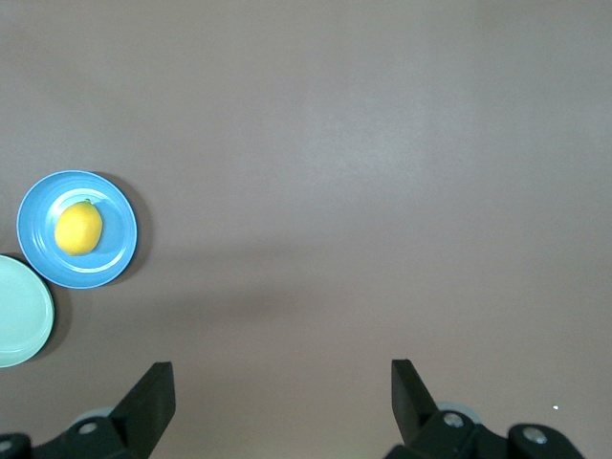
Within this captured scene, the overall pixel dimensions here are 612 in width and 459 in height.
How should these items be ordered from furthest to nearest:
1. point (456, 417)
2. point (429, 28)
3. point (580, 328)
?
point (580, 328), point (429, 28), point (456, 417)

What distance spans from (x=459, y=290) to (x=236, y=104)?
49.6 cm

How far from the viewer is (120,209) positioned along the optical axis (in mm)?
622

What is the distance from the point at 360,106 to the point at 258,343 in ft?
1.46

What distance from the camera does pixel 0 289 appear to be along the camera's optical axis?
641 mm

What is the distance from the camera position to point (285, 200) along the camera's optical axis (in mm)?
629

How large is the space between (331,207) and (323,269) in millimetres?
107

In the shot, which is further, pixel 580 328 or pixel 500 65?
pixel 580 328

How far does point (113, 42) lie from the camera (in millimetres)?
603

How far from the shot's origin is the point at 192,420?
675mm

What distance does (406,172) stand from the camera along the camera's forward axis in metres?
0.62

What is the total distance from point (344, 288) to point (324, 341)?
0.10 meters

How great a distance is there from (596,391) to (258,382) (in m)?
0.61

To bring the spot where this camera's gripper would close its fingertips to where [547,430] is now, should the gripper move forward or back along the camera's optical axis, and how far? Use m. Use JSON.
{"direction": "back", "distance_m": 0.069}

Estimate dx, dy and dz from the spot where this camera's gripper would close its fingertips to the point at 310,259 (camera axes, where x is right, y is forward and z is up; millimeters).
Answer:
(14, 476, 10)

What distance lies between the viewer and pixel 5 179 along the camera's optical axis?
0.63 meters

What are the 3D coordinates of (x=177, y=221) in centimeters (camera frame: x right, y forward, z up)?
(-22.5, 63.5, 1.7)

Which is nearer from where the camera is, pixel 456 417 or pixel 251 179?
pixel 456 417

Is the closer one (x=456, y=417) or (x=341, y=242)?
(x=456, y=417)

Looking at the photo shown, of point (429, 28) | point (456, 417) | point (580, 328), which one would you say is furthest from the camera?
point (580, 328)

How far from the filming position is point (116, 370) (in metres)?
0.67

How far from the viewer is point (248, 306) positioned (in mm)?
650

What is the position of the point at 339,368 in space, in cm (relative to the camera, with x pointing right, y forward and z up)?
(5.7, 66.2, -24.7)

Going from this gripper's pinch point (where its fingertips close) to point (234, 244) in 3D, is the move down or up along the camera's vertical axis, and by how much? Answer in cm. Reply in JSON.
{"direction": "up", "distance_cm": 3.7}

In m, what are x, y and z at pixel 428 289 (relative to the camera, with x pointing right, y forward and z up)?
(0.210, 0.645, -0.102)

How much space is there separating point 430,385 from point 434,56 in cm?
56.9

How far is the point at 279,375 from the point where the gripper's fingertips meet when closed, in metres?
0.54
